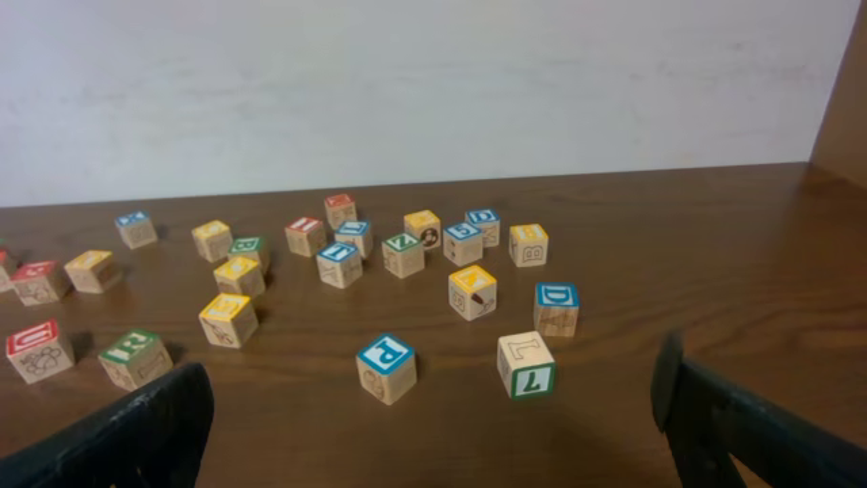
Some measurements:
Q: If x-coordinates increased from the right edge toward the left edge, would the yellow cube at (470, 282) have a higher x-coordinate than the blue-faced cube at (339, 258)?
Options: no | yes
A: no
Q: Suppose the blue-faced cube at (339, 258) slid a tiny bit left within the picture. Would its on-screen distance from the yellow cube at (470, 282) grow?
Options: yes | no
A: yes
